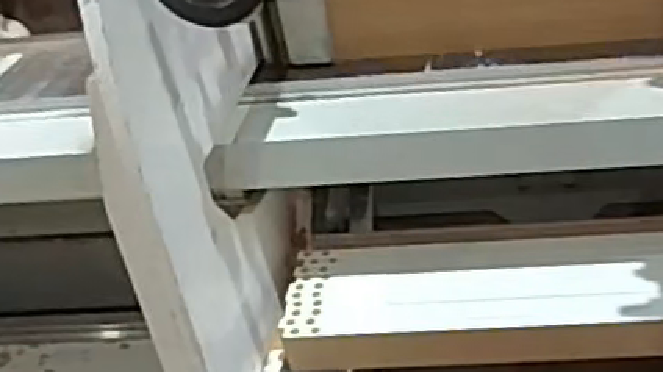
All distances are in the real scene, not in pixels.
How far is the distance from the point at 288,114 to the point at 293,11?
0.095 metres

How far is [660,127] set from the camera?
744 millimetres

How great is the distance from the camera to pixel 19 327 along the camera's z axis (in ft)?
3.702

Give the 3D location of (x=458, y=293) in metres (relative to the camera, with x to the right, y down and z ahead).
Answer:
(0.112, 0.094, 0.808)

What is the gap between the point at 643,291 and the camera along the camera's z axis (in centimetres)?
75.2

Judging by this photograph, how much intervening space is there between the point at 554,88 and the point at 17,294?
82.6 centimetres

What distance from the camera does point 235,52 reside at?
0.807m

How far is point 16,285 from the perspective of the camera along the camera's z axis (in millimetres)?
1294

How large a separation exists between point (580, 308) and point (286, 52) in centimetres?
34.4

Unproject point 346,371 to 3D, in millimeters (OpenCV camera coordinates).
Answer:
(14, 158, 797)

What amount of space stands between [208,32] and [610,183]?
509 millimetres

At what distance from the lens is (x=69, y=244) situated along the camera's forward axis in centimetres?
128.1

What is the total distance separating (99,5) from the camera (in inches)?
22.78

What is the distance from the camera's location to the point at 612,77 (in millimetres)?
773

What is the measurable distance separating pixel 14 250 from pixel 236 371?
1.986 ft

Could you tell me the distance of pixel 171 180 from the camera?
660 mm

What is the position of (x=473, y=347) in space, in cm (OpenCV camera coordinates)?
(11.8, 13.5, 76.8)

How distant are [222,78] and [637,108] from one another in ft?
1.094
